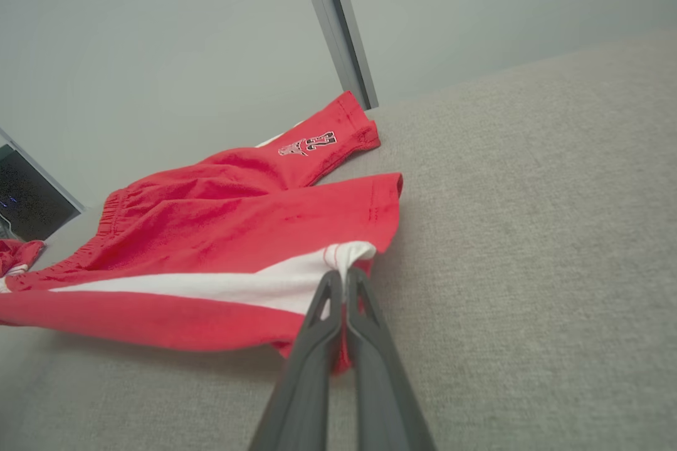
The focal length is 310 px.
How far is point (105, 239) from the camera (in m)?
0.274
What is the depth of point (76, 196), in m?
1.017
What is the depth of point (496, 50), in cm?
57.6
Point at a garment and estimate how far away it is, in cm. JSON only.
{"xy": [251, 217], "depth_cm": 22.1}
